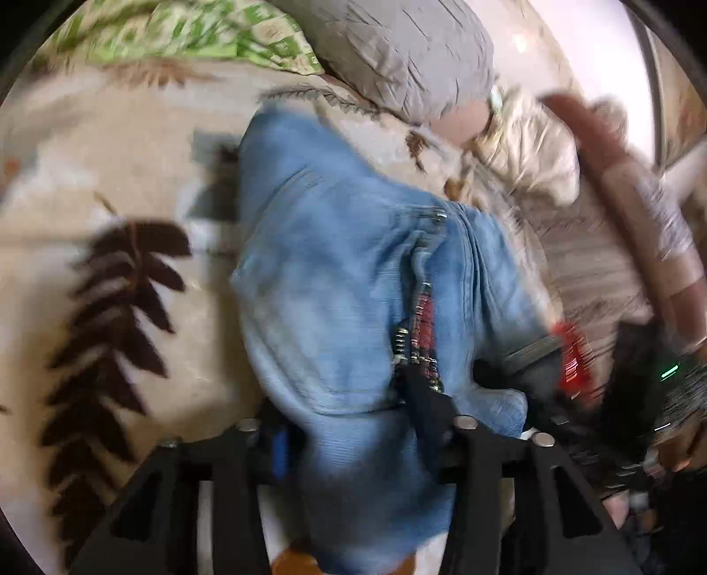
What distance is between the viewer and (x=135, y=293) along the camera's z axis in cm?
8.8

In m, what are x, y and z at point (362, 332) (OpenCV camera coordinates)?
(0.004, 0.010, 0.101)

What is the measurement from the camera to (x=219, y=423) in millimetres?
92

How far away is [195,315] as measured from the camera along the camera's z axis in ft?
0.337

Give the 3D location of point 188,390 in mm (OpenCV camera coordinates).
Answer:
(-64, 34, 89)

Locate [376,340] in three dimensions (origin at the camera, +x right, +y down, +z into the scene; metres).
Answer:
(0.010, 0.014, 0.105)

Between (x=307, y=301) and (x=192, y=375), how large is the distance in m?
0.057

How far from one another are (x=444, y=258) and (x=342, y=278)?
0.248 ft

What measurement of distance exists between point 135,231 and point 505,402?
0.201m

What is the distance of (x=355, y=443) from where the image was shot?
0.278ft

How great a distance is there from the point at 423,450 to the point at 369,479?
0.022m

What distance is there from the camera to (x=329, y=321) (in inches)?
3.75

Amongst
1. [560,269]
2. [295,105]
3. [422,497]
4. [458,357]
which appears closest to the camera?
[422,497]

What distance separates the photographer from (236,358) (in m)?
0.107

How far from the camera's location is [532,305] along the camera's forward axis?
168mm

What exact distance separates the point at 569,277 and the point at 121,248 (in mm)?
739

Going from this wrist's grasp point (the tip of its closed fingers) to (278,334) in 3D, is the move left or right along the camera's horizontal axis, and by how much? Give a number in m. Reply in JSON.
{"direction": "left", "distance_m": 0.024}

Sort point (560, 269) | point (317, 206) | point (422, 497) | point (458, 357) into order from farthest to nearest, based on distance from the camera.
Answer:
point (560, 269)
point (458, 357)
point (317, 206)
point (422, 497)

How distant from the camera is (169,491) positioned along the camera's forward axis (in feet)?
0.151

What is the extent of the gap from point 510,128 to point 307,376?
0.774 metres

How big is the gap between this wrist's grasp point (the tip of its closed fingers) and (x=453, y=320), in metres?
0.065

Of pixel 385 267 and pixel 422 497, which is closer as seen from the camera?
pixel 422 497

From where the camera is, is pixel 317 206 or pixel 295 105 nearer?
pixel 317 206

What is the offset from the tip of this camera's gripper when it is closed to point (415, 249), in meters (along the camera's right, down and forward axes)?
(0.033, -0.063, 0.003)

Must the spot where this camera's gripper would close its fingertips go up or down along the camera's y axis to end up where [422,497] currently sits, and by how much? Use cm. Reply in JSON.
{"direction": "down", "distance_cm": 3.5}

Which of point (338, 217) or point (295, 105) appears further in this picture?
point (295, 105)

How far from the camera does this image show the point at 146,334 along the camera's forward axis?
86 mm
